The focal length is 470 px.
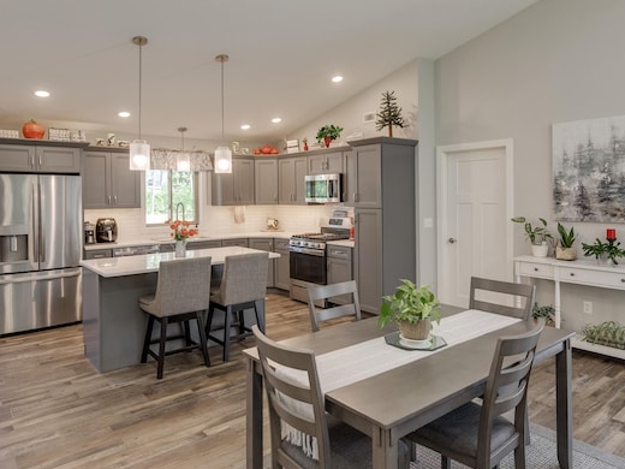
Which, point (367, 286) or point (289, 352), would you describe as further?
point (367, 286)

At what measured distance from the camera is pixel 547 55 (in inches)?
181

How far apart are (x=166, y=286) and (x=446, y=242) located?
11.1 feet

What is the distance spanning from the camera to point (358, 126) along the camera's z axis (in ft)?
20.9

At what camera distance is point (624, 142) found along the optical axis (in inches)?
160

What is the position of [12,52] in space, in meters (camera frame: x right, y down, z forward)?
(-2.54, -1.54, 4.11)

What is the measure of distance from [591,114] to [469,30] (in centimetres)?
158

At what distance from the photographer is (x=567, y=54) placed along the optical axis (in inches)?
175

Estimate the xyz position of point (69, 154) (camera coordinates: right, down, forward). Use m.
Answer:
(-2.81, -0.92, 5.57)

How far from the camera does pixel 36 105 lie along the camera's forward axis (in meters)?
5.39

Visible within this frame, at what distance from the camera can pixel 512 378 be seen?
185cm

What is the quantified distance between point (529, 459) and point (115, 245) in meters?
5.24

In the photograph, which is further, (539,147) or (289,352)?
(539,147)

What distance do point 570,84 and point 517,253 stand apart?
1.71m

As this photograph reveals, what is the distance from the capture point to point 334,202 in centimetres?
621

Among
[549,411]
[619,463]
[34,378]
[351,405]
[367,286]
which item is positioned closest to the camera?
[351,405]

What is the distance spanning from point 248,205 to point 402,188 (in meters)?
3.02

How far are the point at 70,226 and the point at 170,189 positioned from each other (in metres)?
2.00

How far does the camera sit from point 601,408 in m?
3.20

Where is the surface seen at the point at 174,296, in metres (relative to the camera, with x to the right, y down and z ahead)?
(-1.12, 0.51, 3.91)

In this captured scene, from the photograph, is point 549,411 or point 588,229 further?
point 588,229

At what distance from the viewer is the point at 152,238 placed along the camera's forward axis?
6.93 m

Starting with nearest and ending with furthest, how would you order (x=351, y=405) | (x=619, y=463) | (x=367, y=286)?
(x=351, y=405), (x=619, y=463), (x=367, y=286)
